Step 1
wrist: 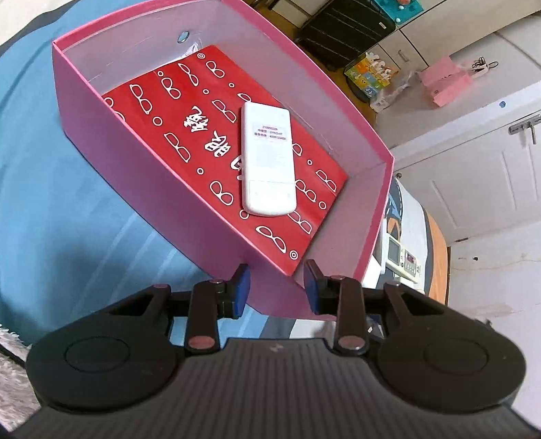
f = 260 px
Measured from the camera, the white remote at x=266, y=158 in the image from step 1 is 24.8 cm away.
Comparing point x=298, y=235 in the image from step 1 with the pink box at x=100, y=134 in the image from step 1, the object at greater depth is point x=298, y=235 in the image from step 1.
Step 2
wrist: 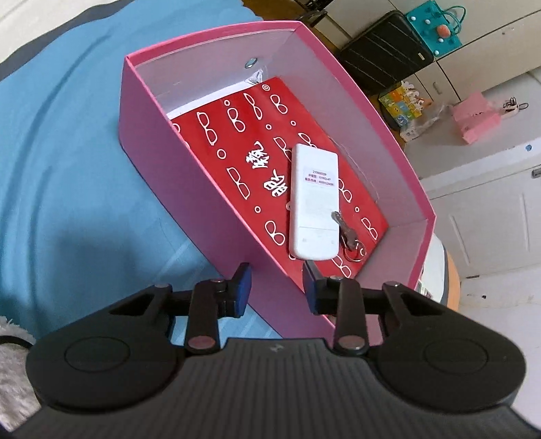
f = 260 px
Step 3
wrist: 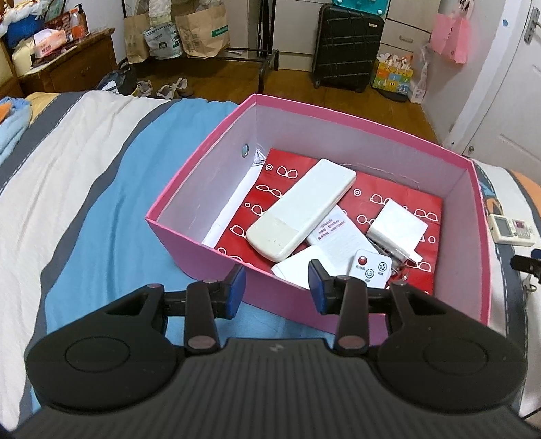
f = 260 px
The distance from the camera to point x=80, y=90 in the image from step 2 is 17.5 cm.
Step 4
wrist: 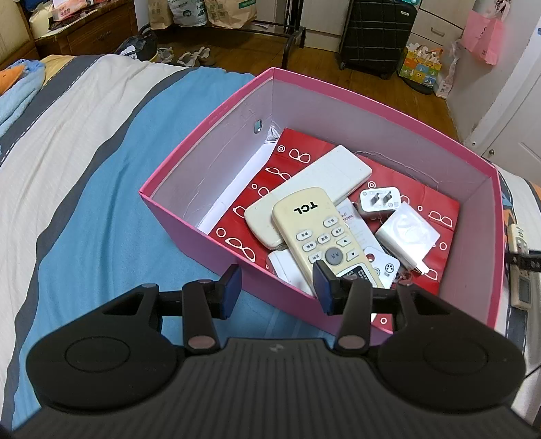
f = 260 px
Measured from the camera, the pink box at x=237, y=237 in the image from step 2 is 14.8 cm away.
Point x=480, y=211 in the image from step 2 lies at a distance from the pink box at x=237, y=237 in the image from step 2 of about 152.2 cm.
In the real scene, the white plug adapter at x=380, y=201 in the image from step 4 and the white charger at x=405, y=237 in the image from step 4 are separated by 4.5 cm, point to point.
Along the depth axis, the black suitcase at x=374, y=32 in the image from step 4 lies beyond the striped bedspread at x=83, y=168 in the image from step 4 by 71.9 cm.
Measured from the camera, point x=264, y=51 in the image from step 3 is 133.0 cm away.
